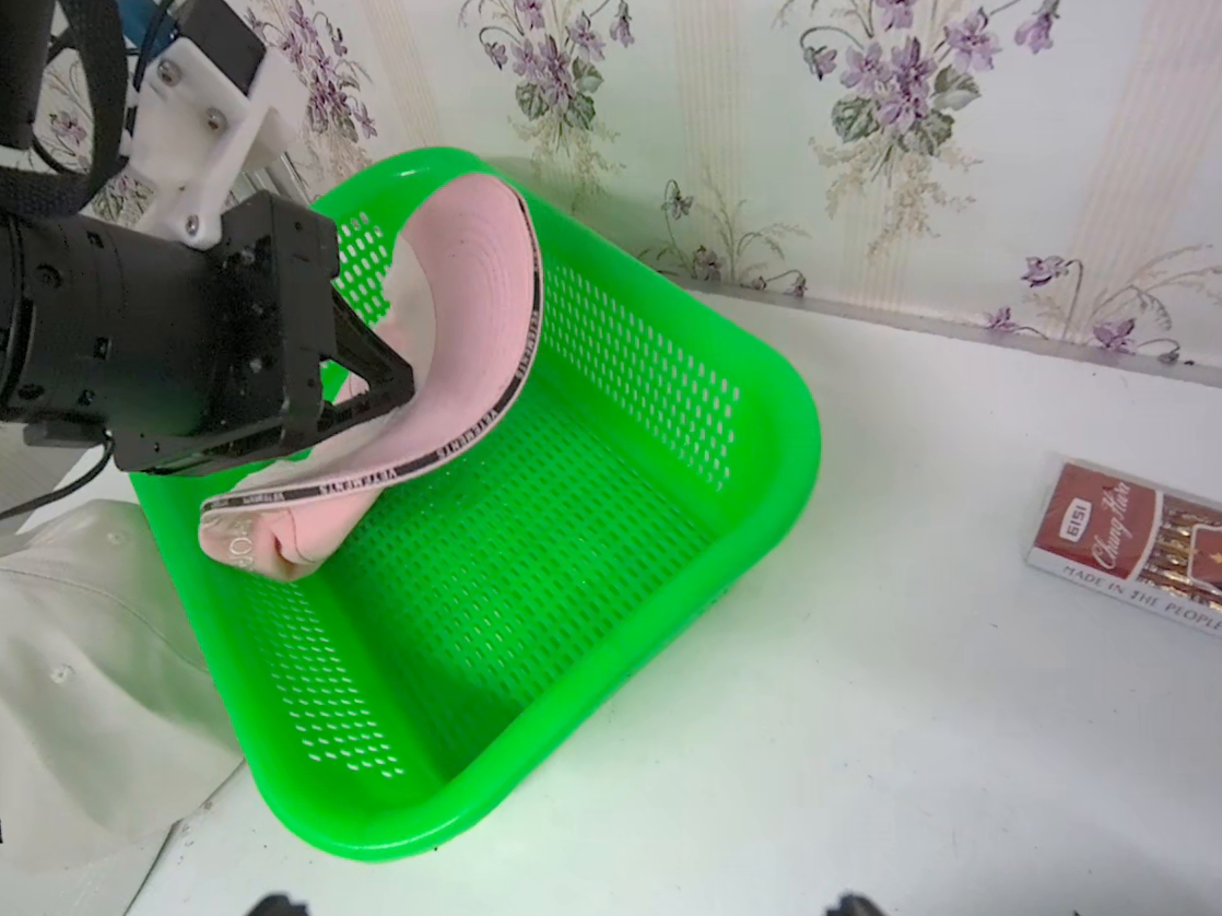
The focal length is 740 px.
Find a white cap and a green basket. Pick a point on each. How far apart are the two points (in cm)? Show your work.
White cap: pixel (56, 740), depth: about 33.4 cm
Green basket: pixel (413, 671), depth: about 39.6 cm
Offset across the image: about 15.3 cm
Depth offset = 39.6 - 33.4 = 6.2 cm
Distance = sqrt(offset across the image^2 + depth offset^2) = sqrt(15.3^2 + 6.2^2) = 16.5 cm
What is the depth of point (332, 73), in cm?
57.4
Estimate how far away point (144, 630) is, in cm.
35.9
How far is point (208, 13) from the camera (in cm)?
24.2
